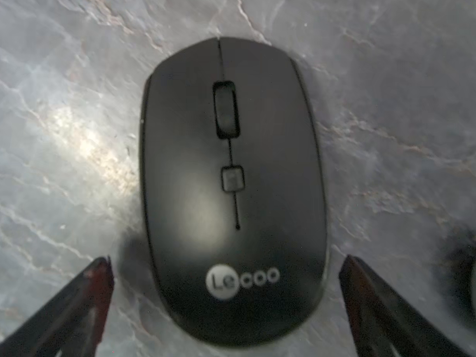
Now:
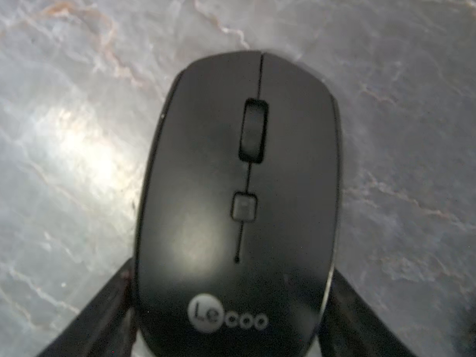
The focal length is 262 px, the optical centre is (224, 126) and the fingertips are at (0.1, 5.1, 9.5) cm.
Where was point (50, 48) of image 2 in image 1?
out of view
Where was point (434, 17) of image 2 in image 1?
out of view
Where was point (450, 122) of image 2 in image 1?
[424, 63]
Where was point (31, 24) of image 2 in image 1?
out of view
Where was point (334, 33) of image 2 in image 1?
out of view
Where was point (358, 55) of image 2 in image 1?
[338, 0]
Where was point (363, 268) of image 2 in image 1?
[347, 202]
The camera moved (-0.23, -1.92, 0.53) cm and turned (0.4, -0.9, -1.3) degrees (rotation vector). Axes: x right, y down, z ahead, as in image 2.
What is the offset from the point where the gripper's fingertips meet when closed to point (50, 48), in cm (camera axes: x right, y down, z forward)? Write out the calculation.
Match in image 1: out of view, so can't triangulate
Estimated depth ≈ 9.5 cm
Right of the camera ≈ -6.3 cm
Down from the camera ≈ -2.6 cm
Offset = (right, down, depth) − fingertips = (-6.3, -2.6, 9.5) − (0.1, 5.1, 9.5) = (-6.4, -7.7, 0.0) cm
Between the fingers? no
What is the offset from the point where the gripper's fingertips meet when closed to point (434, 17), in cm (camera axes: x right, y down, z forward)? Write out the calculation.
Match in image 1: out of view, so can't triangulate
Estimated depth ≈ 9.4 cm
Right of the camera ≈ 7.6 cm
Down from the camera ≈ -3.6 cm
Offset = (right, down, depth) − fingertips = (7.6, -3.6, 9.4) − (0.1, 5.1, 9.5) = (7.5, -8.7, -0.1) cm
Between the fingers? no
